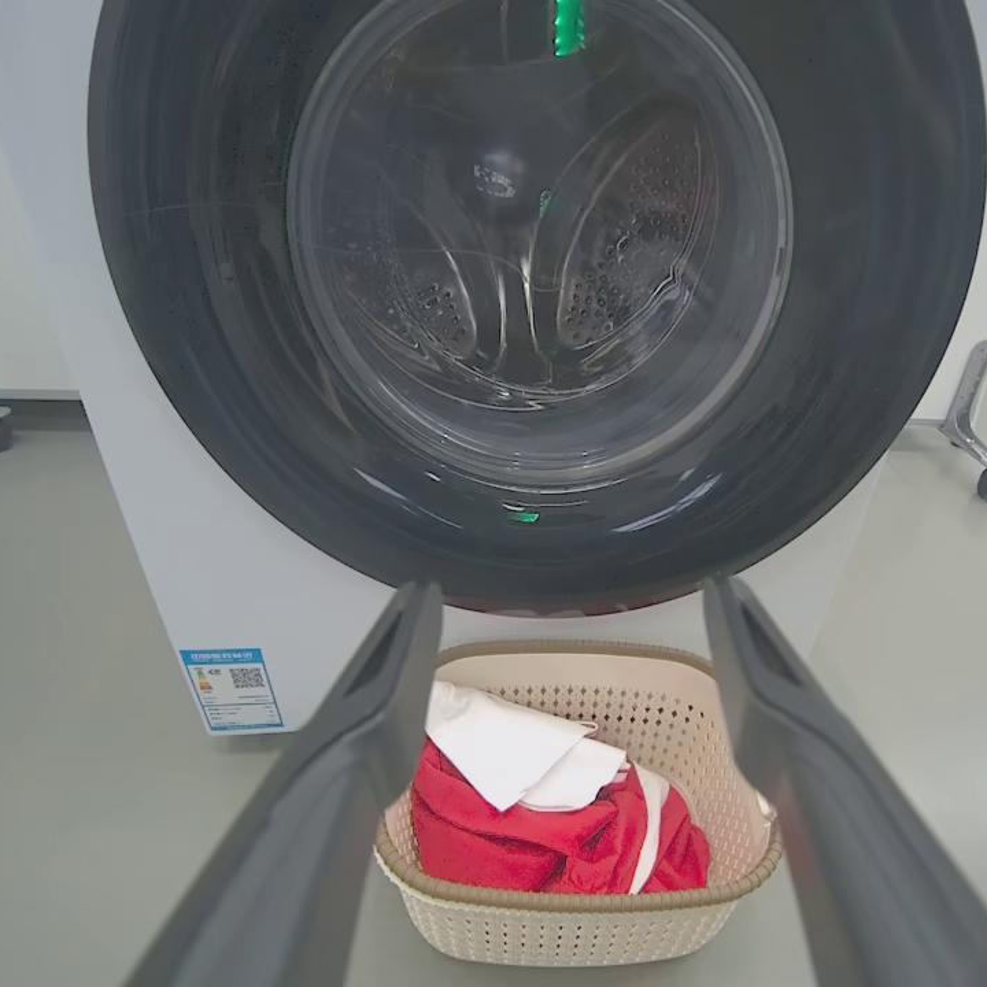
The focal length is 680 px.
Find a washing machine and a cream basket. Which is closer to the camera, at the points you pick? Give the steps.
Washing machine: at (503, 262), depth ~ 44.9 cm
Cream basket: at (625, 687), depth ~ 57.5 cm
Depths: 44.9 < 57.5
Closer to the camera: washing machine
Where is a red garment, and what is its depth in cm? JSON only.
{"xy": [516, 851], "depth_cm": 47.0}
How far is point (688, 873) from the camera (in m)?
0.510
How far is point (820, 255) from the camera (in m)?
0.376
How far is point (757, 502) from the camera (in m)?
0.441
